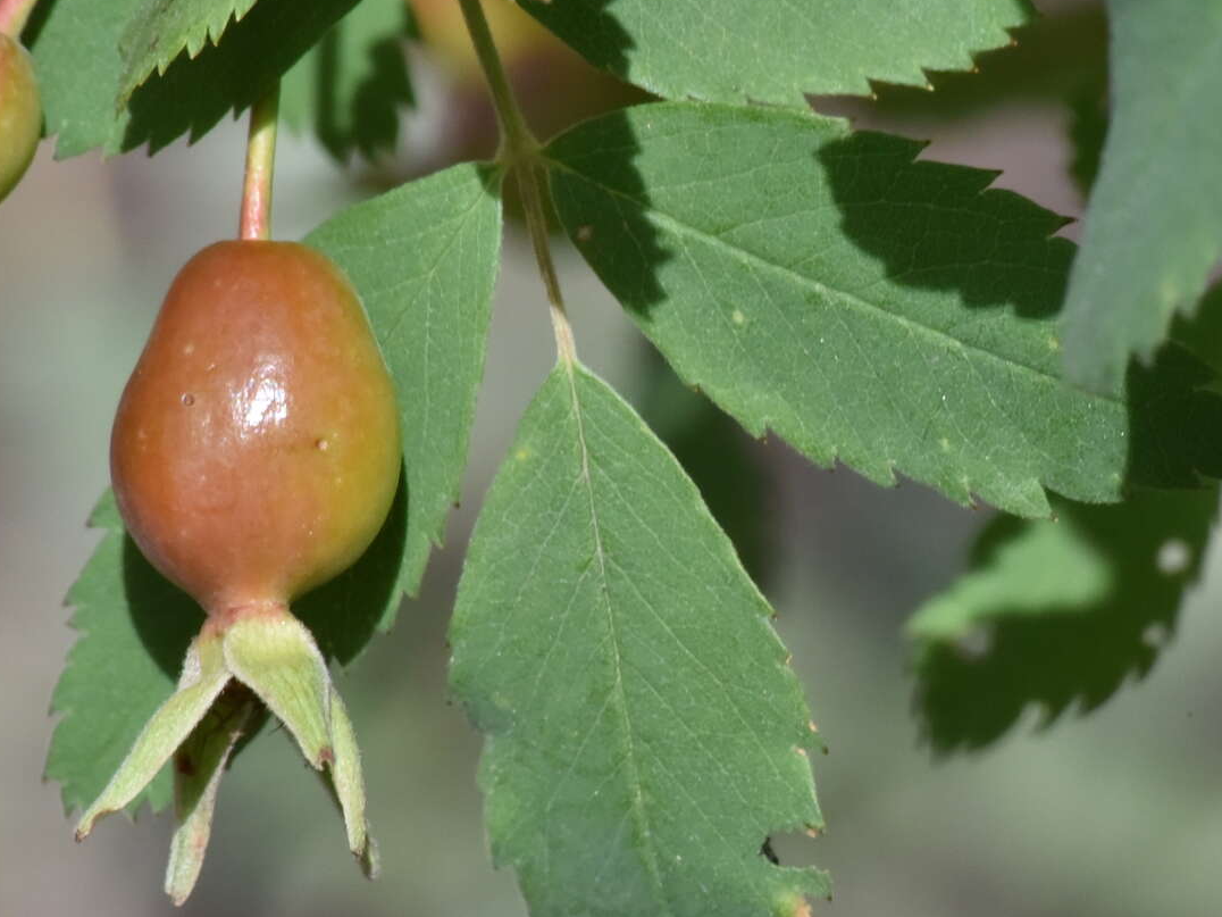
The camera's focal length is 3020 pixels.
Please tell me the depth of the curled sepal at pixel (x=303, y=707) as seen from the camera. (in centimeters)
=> 13.0 centimeters
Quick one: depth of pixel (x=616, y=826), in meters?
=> 0.137 meters
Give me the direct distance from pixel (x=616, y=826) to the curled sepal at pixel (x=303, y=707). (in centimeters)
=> 1.6 centimeters
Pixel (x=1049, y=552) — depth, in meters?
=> 0.187 meters
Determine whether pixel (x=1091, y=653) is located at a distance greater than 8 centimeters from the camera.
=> Yes
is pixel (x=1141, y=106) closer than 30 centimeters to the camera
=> Yes
